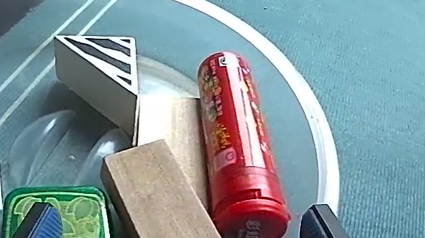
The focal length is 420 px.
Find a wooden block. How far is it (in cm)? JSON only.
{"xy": [168, 226], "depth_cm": 14.0}
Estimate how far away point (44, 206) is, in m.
0.108
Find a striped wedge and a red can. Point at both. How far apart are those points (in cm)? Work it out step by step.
Striped wedge: at (96, 73), depth ≈ 19.2 cm
Red can: at (239, 151), depth ≈ 16.0 cm
Gap in the image plane ≈ 7.0 cm
Depth gap = 19.2 - 16.0 = 3.2 cm
Total distance = sqrt(gap in the image plane^2 + depth gap^2) = sqrt(7.0^2 + 3.2^2) = 7.7 cm
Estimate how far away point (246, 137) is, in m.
0.166
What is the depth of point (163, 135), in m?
0.186
